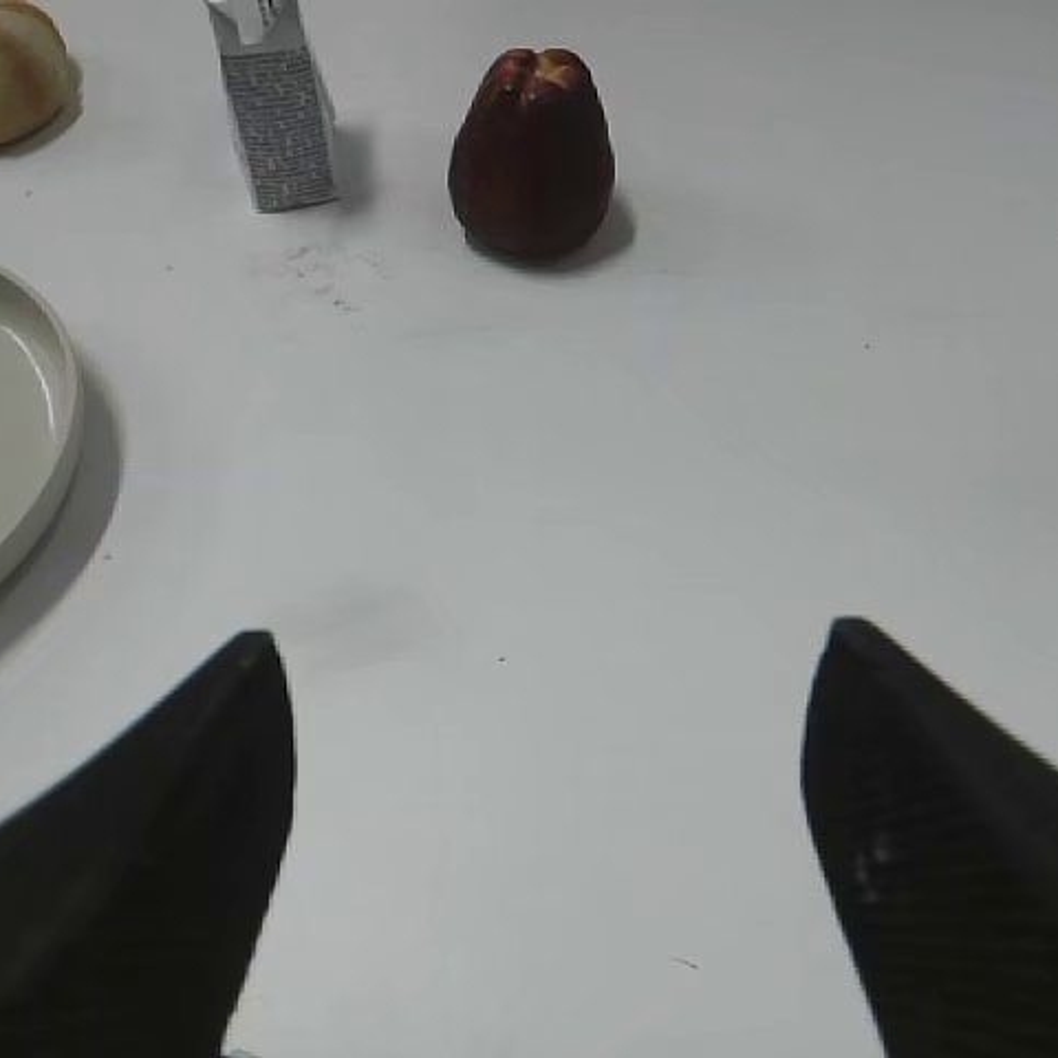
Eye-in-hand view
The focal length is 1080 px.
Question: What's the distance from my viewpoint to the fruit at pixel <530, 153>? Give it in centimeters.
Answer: About 47.0 centimeters

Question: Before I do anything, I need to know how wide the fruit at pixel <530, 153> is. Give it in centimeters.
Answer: About 7.4 centimeters

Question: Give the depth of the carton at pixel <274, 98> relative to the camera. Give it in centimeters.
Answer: About 49.3 centimeters

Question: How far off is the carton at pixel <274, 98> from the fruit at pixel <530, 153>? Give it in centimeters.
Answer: About 12.3 centimeters

